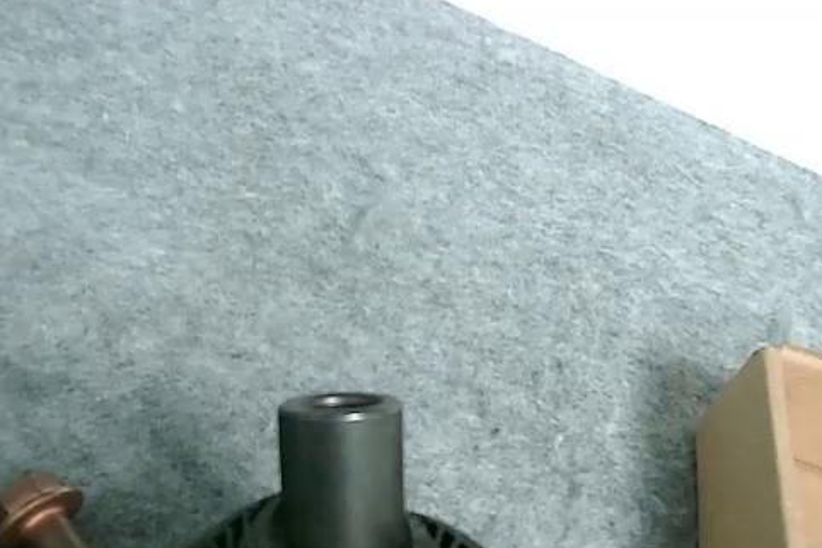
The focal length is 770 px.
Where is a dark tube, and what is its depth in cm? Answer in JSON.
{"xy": [343, 523], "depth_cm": 11.2}
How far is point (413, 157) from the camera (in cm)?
30.4
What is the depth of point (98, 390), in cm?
20.2
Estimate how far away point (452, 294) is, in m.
0.260
